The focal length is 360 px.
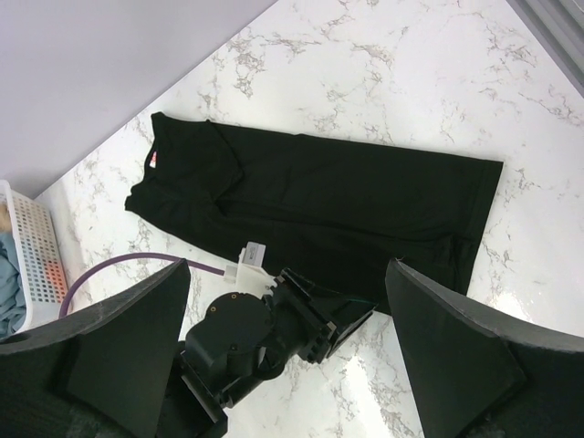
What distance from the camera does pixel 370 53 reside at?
1.693 ft

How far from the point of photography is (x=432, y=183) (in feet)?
1.442

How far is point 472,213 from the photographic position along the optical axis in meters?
0.413

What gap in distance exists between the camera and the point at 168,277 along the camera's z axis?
12.6 centimetres

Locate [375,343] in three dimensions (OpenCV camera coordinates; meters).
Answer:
(0.107, 0.156, 0.448)

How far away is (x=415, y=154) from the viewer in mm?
456

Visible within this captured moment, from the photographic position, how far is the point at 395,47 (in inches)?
19.62

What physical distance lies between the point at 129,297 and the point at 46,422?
0.040m

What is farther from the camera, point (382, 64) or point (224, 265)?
point (224, 265)

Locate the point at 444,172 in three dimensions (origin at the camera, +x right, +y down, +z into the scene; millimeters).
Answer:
(189, -59, 435)

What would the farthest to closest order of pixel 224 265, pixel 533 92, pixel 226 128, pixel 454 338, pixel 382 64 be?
pixel 226 128, pixel 224 265, pixel 382 64, pixel 533 92, pixel 454 338

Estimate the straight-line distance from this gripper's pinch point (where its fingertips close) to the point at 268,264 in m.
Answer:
0.382

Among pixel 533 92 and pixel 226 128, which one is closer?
pixel 533 92

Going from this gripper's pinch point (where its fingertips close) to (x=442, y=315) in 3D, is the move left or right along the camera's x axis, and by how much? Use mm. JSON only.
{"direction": "right", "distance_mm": 42}

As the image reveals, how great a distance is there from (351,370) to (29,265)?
629 mm

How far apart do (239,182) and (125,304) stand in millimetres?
491

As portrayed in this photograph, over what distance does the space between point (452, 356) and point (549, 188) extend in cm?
39.3

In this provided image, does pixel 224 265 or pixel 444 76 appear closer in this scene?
pixel 444 76

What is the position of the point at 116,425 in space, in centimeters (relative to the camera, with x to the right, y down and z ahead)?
(-4.3, 5.1, 8.8)

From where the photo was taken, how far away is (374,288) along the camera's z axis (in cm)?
45.3

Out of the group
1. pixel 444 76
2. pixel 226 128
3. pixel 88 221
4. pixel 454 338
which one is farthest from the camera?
pixel 88 221

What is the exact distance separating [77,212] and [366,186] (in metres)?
0.651

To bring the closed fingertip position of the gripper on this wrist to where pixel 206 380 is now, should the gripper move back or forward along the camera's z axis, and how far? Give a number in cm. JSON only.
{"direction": "forward", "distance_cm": 14.1}

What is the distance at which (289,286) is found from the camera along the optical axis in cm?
40.9

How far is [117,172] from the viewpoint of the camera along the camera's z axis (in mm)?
741

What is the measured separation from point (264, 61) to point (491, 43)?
0.342 m

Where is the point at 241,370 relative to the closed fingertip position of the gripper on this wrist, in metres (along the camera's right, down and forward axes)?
(-0.040, 0.108, 0.155)
